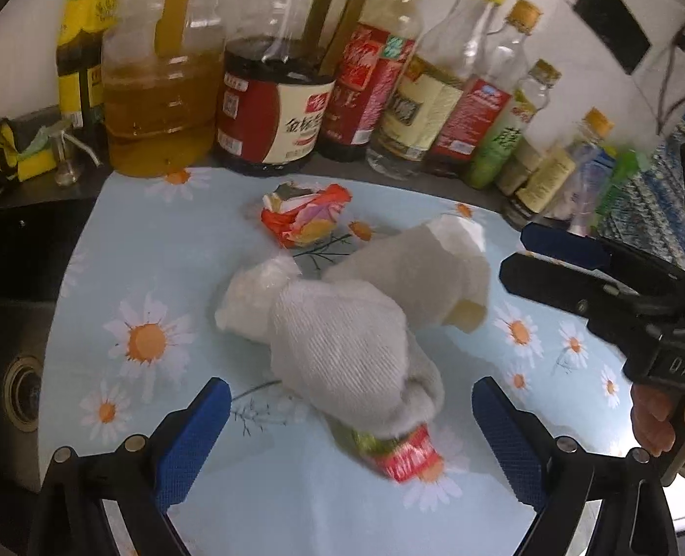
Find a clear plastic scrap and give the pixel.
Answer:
(250, 293)

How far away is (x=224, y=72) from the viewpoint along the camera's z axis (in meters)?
0.19

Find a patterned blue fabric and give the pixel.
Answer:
(657,215)

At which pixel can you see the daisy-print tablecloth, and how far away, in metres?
(304, 524), 0.125 metres

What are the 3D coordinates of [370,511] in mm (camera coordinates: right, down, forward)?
(15, 136, 138)

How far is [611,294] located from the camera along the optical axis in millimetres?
80

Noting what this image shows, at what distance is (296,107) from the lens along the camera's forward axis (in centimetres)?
21.0

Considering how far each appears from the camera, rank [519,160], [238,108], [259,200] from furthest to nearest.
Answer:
1. [519,160]
2. [259,200]
3. [238,108]

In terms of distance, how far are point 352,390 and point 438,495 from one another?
0.406 ft

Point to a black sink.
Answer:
(5, 342)

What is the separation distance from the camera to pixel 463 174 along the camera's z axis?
36.4 centimetres

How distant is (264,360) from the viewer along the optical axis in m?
0.17

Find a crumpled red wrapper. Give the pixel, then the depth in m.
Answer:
(306, 210), 0.203 m

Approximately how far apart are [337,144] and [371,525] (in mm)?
322

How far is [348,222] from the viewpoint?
10.22 inches

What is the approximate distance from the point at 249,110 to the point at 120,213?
5.24 inches

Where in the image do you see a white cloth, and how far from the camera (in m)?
(348, 342), 0.106 m

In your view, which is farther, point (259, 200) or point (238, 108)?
point (259, 200)

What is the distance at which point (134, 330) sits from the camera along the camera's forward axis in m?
0.16

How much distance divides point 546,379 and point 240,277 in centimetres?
27.7

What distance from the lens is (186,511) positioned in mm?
110

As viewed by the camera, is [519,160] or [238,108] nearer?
[238,108]

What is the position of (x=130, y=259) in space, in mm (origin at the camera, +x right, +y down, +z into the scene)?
(-153, -16, 180)
